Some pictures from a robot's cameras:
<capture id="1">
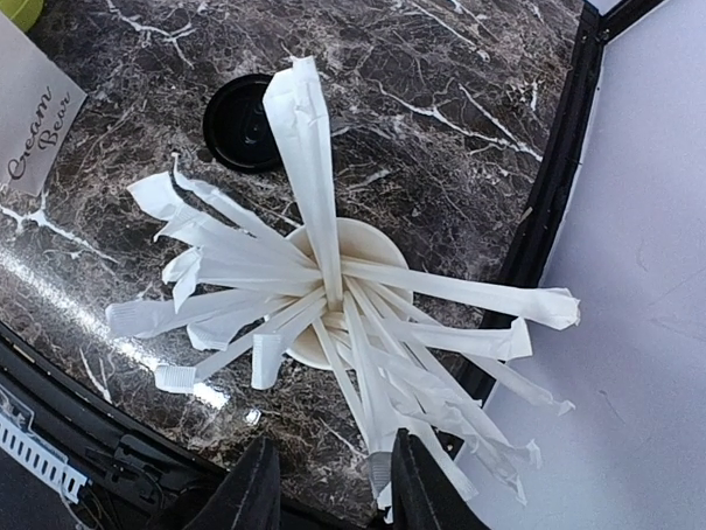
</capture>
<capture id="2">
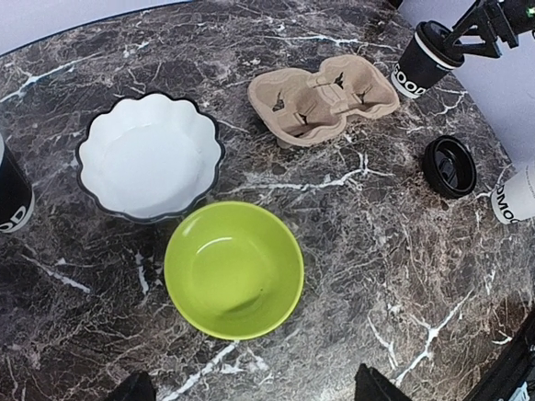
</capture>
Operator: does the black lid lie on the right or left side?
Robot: Right
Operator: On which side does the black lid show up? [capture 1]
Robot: Left
